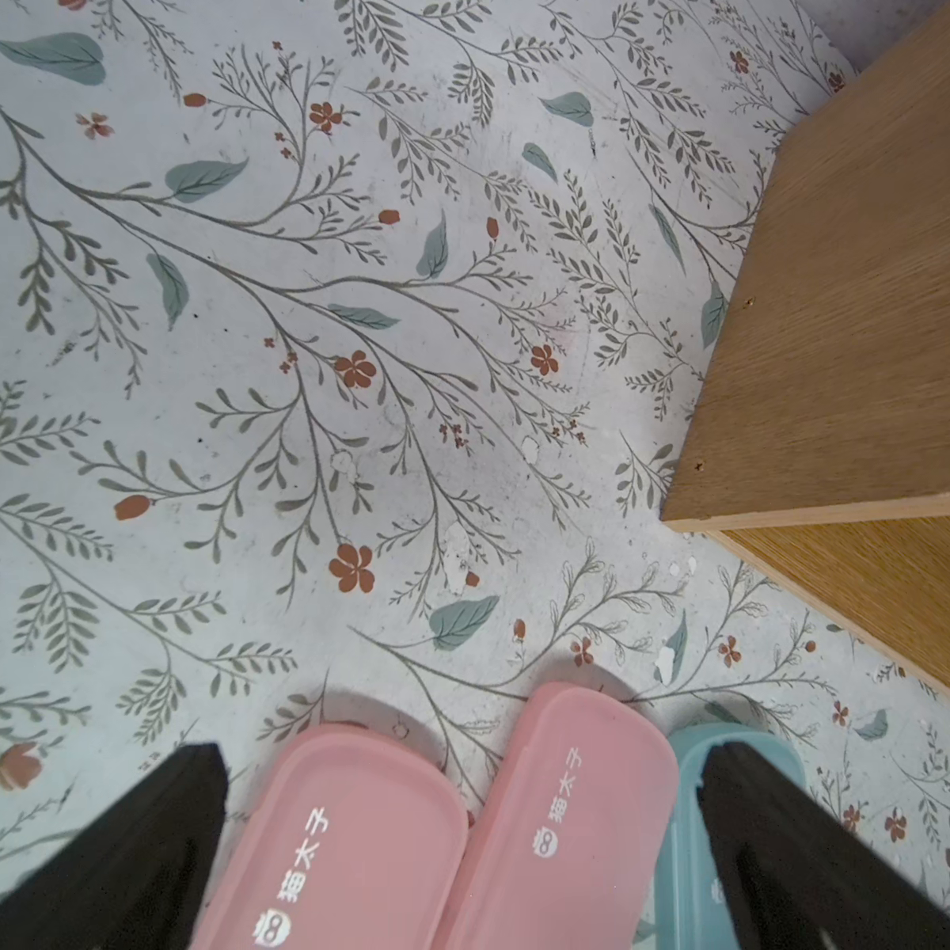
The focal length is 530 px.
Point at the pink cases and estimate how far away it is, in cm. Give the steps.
Location: (346, 840)
Edge pixels: (246, 824), (444, 908)
Apparent size = √((444 − 246)² + (908 − 824)²) = 215 px
Physical size ≈ 7.4 cm
Depth = focal length × physical size ÷ apparent size = 530 × 7.4 ÷ 215 = 18.2 cm
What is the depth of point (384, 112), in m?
0.24
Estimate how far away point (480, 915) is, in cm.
19.0
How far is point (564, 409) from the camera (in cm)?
25.1
